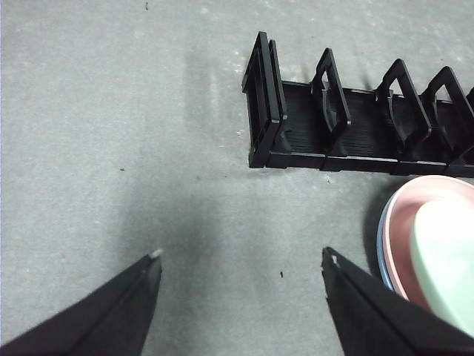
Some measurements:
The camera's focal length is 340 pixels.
what's the camera-frame offset from the long black plastic dish rack at (x=323, y=125) to the blue plate at (x=381, y=257) (left/right, up/down, forward/back)?
A: right 3.7 cm, then down 13.5 cm, then back 7.1 cm B: right 3.7 cm, then up 13.5 cm, then back 7.1 cm C: left 3.7 cm, then up 13.5 cm, then back 7.1 cm D: left 3.7 cm, then down 13.5 cm, then back 7.1 cm
Answer:
A
To place the pink plate at (x=426, y=188) at the long black plastic dish rack at (x=323, y=125), which direction across the image would it travel, left or right?
A: left B: right
Answer:
A
Is it true that advancing the gripper 40 cm would make its fingertips undershoot the pink plate at (x=426, y=188)?
A: Yes B: No
Answer:
B
As seen in the frame, should the long black plastic dish rack at (x=323, y=125) be carried up or down to reach the pink plate at (x=426, y=188)?
A: down B: up
Answer:
A
